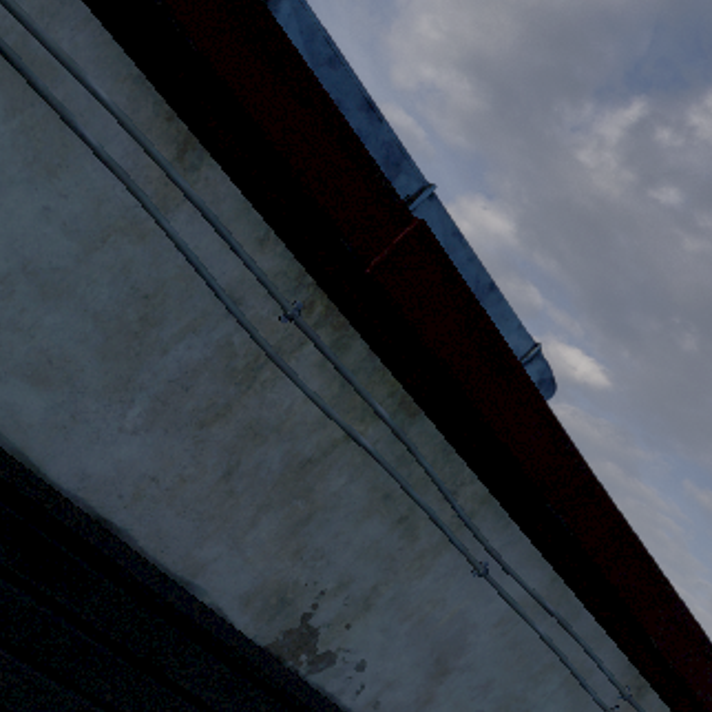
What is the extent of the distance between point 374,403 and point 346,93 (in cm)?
155

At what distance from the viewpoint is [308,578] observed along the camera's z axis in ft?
6.44

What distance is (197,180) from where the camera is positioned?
156 cm

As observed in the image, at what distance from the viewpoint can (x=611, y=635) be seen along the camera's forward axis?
95.7 inches

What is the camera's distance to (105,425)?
162cm

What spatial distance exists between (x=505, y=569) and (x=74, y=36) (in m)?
1.84

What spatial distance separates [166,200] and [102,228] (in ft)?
0.50

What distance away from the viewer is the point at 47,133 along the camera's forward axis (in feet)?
4.67

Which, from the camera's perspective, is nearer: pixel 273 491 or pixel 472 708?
pixel 273 491

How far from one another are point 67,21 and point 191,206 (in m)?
0.42

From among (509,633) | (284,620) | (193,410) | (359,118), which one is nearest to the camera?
(193,410)

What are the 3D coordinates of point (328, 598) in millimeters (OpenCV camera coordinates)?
(-84, 706, 2009)

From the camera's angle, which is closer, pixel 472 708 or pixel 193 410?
pixel 193 410

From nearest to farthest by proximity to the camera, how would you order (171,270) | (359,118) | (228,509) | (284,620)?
(171,270) < (228,509) < (284,620) < (359,118)

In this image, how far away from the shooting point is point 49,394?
1558 millimetres

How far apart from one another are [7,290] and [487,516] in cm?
146

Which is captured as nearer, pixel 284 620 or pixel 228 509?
pixel 228 509

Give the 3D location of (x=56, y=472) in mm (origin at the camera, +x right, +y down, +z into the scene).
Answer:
(-710, 275, 1610)

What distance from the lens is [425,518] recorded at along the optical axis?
81.1 inches

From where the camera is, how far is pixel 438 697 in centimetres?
229

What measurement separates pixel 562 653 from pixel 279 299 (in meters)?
1.63

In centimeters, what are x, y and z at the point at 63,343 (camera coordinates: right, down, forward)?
(-66, -3, 154)

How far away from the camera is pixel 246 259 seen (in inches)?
64.0
